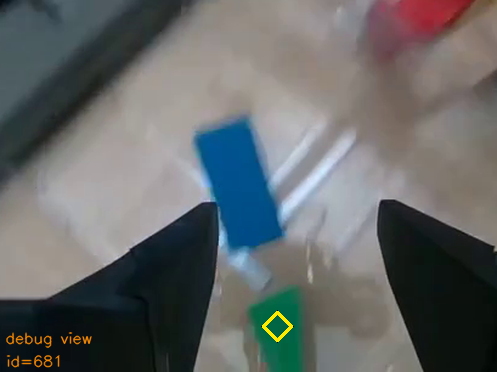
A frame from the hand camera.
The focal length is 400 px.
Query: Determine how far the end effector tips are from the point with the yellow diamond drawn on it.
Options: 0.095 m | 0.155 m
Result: 0.095 m
